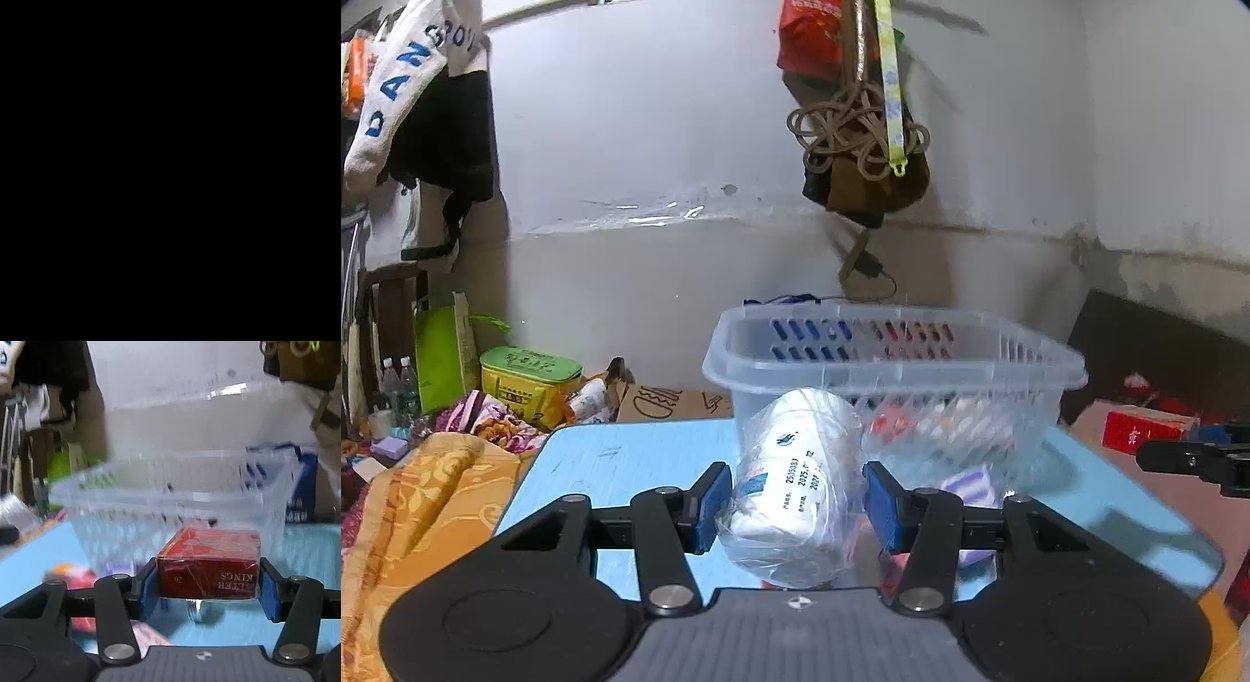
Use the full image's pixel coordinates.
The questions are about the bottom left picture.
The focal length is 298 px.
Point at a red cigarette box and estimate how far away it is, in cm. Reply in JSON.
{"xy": [208, 567], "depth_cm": 11.9}
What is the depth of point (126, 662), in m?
0.054
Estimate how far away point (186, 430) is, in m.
1.158
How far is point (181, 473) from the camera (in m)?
0.447
